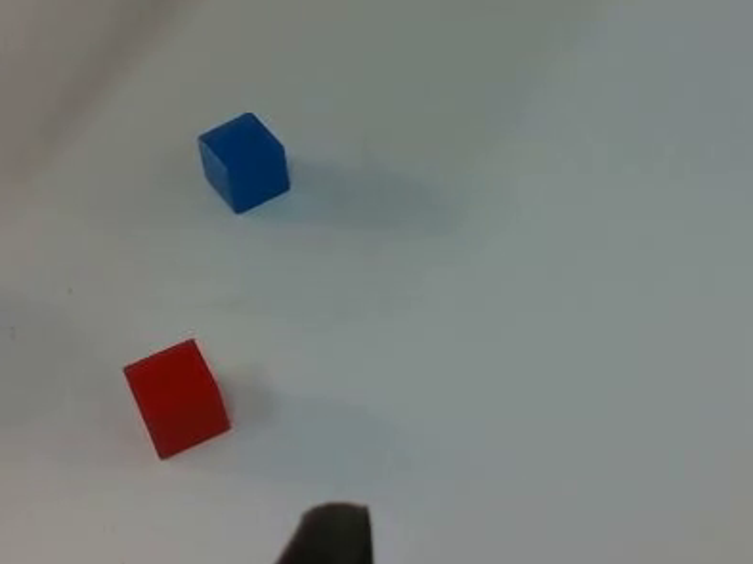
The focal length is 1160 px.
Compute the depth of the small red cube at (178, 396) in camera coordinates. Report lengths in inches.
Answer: 17.3
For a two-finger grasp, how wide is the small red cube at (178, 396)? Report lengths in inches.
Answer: 1.2
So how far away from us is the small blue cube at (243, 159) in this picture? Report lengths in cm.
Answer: 51.7
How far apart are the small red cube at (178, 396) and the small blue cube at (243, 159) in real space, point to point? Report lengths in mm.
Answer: 125
